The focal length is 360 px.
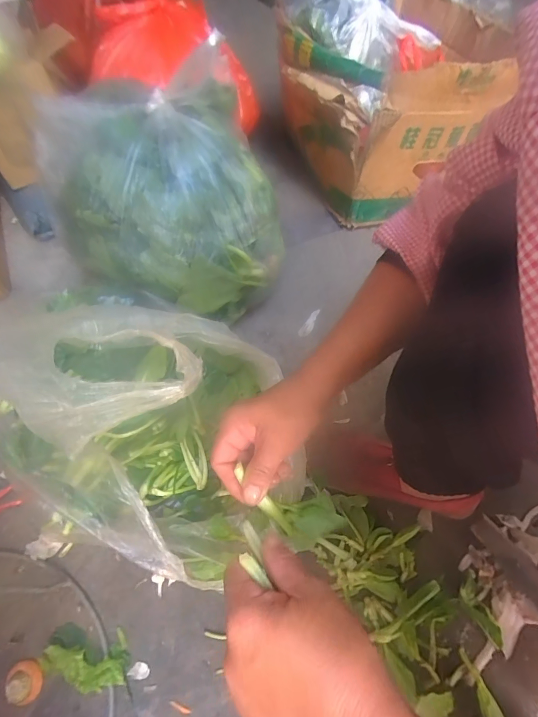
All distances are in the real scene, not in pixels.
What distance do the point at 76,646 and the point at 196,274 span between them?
45.0cm

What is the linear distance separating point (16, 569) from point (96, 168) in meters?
0.48

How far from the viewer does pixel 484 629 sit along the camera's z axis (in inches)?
17.00

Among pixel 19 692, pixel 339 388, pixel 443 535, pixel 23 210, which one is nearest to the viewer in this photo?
pixel 339 388

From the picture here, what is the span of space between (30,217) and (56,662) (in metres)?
0.62

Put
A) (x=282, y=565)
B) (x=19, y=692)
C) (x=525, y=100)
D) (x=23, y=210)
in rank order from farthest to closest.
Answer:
1. (x=23, y=210)
2. (x=19, y=692)
3. (x=282, y=565)
4. (x=525, y=100)

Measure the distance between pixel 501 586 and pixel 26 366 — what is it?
1.973 ft

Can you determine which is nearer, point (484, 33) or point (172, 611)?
point (172, 611)

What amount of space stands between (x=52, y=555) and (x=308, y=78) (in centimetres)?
86.3

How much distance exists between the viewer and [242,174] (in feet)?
1.60

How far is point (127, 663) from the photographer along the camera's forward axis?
1.293 feet

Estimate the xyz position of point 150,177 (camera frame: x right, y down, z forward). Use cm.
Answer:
(-13.4, -20.5, 40.7)

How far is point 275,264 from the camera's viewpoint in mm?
556

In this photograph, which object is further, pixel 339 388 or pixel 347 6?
pixel 347 6

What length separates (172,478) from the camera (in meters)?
0.48

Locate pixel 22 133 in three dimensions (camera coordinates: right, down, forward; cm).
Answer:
(-37.6, -34.3, 54.8)

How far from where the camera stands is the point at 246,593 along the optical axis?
20.9 cm

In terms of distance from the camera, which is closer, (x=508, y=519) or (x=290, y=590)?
(x=290, y=590)

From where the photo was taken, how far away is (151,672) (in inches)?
15.47

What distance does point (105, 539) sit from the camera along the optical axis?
1.318 feet

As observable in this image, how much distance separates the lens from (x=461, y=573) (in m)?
0.47

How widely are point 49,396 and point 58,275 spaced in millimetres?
409

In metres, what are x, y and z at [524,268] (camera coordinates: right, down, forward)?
(0.103, -0.036, 0.145)
